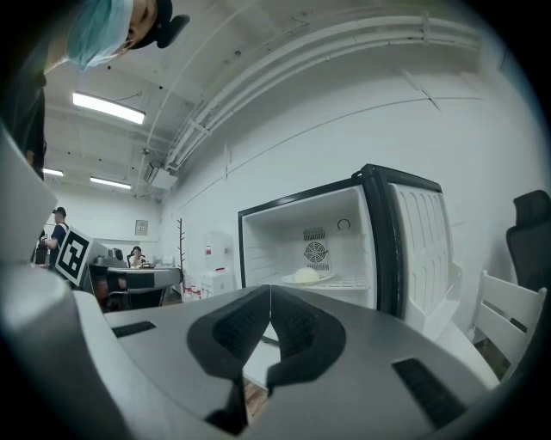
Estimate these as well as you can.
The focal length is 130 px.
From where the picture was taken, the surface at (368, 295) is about 0.250 m away.
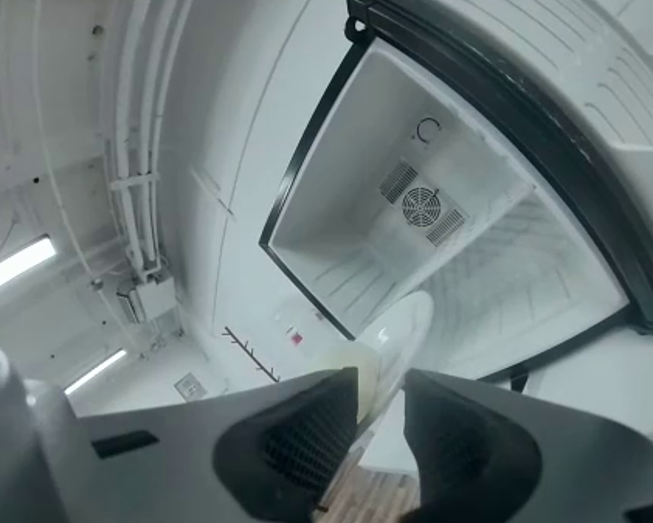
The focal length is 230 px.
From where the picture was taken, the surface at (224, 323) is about 2.820 m away.
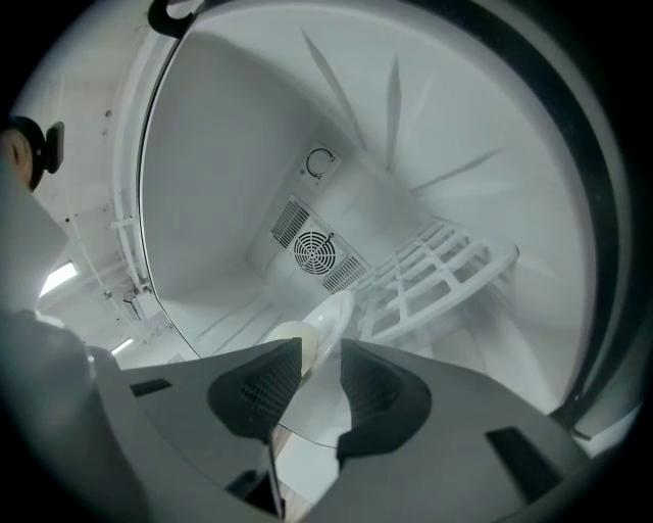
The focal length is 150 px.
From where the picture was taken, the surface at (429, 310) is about 0.074 m away.
